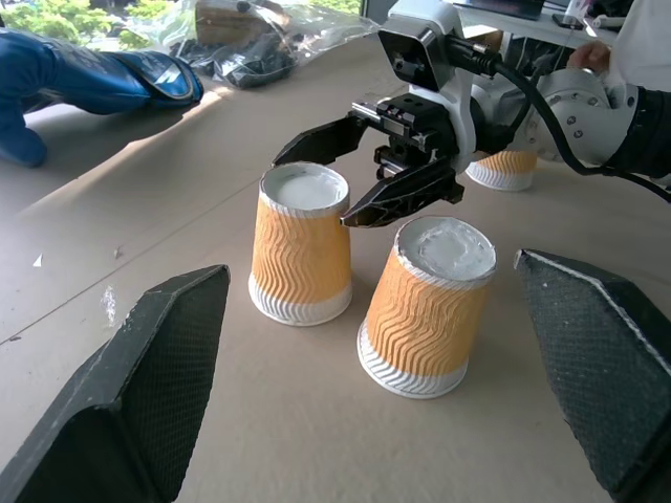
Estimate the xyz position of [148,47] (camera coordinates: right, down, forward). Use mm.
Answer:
(-284, -316, 617)

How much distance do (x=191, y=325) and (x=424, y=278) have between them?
0.137 m

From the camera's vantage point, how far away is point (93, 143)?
1.391 ft

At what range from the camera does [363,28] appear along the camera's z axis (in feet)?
2.458

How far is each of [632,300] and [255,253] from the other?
216 mm

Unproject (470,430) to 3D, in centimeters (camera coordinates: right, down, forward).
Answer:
(7.3, 9.5, 22.3)

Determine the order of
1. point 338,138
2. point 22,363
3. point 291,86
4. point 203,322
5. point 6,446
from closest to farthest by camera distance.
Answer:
point 203,322 → point 6,446 → point 22,363 → point 338,138 → point 291,86

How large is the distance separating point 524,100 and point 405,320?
176 millimetres

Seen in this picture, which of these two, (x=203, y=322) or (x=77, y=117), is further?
(x=77, y=117)

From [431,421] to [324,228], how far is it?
0.402ft

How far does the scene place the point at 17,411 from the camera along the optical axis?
20.8cm

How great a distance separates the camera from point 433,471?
204 mm

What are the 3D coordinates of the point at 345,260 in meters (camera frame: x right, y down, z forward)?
(0.006, 0.003, 0.262)

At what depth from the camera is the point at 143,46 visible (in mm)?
619

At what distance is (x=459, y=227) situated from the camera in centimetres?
22.0

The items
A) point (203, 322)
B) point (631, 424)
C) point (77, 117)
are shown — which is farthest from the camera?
point (77, 117)

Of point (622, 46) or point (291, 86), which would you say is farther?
point (622, 46)

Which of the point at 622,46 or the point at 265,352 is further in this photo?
the point at 622,46

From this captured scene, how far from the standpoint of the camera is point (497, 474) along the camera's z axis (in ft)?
0.674

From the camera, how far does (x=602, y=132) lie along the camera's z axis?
27.6cm

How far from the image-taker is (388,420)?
224 millimetres

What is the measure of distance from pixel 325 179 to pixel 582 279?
0.190 m

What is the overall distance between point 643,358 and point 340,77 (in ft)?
2.121
